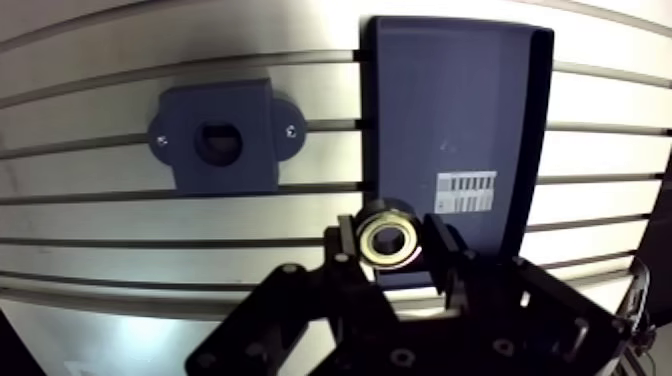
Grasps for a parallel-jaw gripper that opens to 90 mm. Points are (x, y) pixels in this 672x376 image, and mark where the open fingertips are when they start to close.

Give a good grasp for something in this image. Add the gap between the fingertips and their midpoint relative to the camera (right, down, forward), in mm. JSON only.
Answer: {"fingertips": [[508, 124], [551, 138]], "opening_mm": 44, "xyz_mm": [160, -46, 261]}

